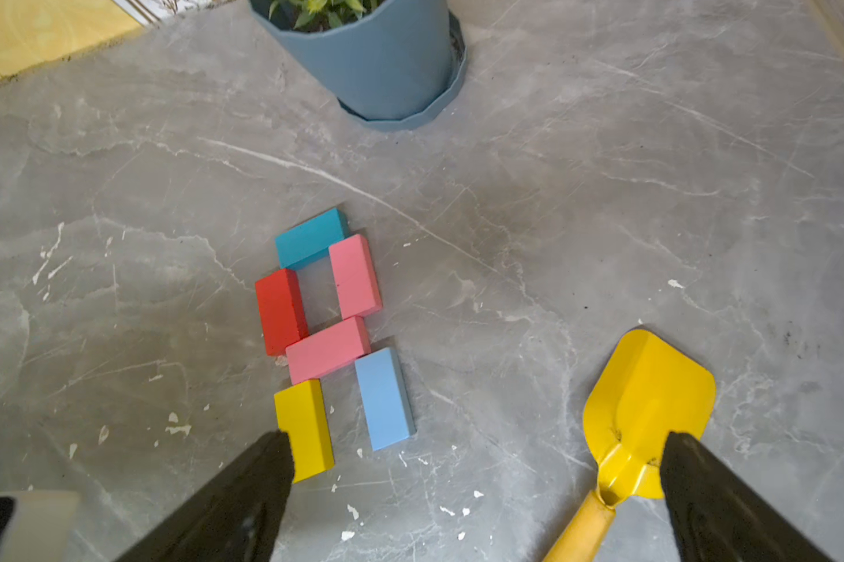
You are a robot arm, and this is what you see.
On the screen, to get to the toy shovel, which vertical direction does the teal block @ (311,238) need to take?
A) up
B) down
B) down

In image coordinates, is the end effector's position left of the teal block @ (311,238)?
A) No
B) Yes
A) No

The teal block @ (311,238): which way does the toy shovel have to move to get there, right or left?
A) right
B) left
B) left

